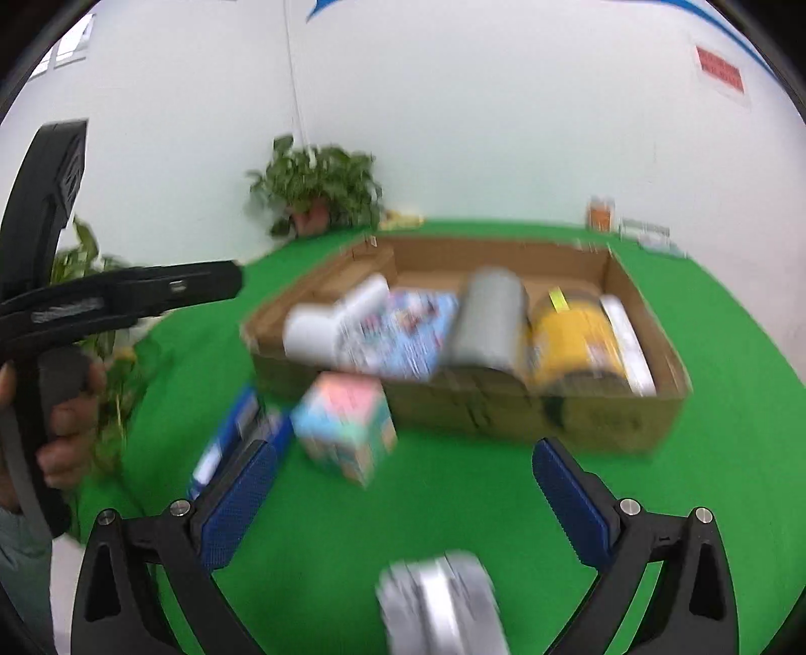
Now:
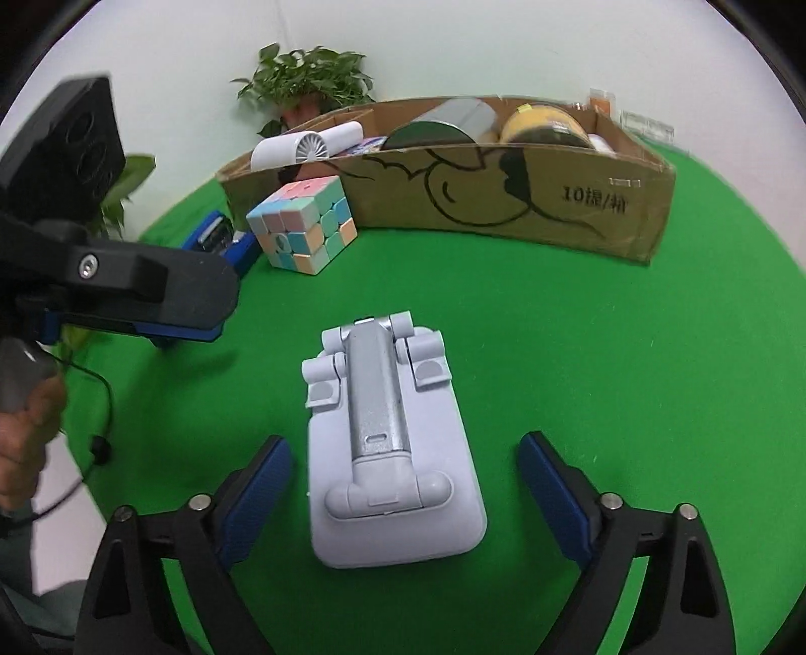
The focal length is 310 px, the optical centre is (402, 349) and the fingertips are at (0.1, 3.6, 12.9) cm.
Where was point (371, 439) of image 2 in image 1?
[445, 653]
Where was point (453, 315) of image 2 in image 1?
[491, 533]
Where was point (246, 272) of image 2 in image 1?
[286, 461]
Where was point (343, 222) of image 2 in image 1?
[385, 429]
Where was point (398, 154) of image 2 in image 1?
[450, 390]
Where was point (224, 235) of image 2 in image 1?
[258, 413]
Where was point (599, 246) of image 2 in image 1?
[612, 451]
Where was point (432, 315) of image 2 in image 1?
[473, 534]
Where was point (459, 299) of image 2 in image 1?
[494, 518]
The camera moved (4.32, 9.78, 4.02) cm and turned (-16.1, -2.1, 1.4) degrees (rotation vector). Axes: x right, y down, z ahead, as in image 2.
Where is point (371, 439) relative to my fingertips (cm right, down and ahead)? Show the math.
Match in image 1: (445, 653)
Lens distortion: too large to triangulate
Estimated depth ≈ 10.7 cm
Right of the camera = (x - centre x) · depth / focal length = (371 - 402) · 10.7 / 310 = -1.1 cm
Down from the camera = (y - centre y) · depth / focal length = (439 - 349) · 10.7 / 310 = 3.1 cm
Offset = (right, down, depth) - fingertips = (-1.1, 3.1, 10.7) - (0.1, 3.6, 12.9) = (-1.2, -0.5, -2.2) cm
Is that point where the fingertips would close? yes
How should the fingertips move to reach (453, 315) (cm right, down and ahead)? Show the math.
Match in image 1: (491, 533)
Lens distortion: too large to triangulate
Estimated depth ≈ 17.2 cm
Right of the camera = (x - centre x) · depth / focal length = (453 - 402) · 17.2 / 310 = 2.8 cm
Down from the camera = (y - centre y) · depth / focal length = (315 - 349) · 17.2 / 310 = -1.9 cm
Offset = (right, down, depth) - fingertips = (2.8, -1.9, 17.2) - (0.1, 3.6, 12.9) = (2.7, -5.5, 4.3) cm
Is that point where the fingertips would close? no
